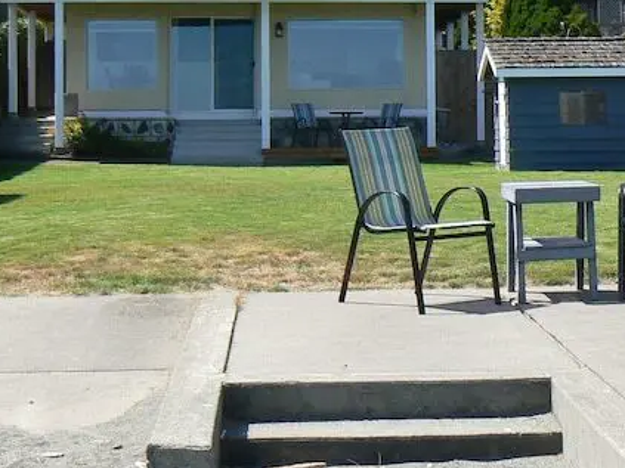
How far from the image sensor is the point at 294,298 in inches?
304

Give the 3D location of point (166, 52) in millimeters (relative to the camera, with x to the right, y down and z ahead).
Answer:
(-2884, -3589, 26754)

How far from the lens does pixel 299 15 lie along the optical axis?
26444 millimetres

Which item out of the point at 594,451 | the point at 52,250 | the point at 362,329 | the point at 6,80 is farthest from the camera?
the point at 6,80

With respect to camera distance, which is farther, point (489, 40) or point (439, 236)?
point (489, 40)

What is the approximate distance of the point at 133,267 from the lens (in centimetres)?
850

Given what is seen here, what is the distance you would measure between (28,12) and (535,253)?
21.0m

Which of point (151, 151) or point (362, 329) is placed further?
point (151, 151)

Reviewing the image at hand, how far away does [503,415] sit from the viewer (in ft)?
17.3

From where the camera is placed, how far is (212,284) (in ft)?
26.6

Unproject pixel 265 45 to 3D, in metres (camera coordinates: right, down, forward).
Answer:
(-0.86, -3.45, 24.64)

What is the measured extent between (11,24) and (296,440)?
72.6 ft

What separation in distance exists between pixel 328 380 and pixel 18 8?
24429mm

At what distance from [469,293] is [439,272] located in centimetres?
51

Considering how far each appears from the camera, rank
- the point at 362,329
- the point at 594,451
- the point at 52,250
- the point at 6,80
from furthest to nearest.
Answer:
the point at 6,80 → the point at 52,250 → the point at 362,329 → the point at 594,451

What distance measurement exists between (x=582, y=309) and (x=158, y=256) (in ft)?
9.75

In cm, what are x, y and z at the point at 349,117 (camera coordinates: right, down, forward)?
(70, -220, 2549)

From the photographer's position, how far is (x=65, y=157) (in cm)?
2400

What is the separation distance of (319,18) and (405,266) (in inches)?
723

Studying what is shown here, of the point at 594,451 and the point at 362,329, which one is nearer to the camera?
the point at 594,451

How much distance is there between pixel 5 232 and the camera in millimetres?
10440

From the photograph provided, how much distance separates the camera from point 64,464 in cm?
516

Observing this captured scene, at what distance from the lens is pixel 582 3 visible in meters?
47.3
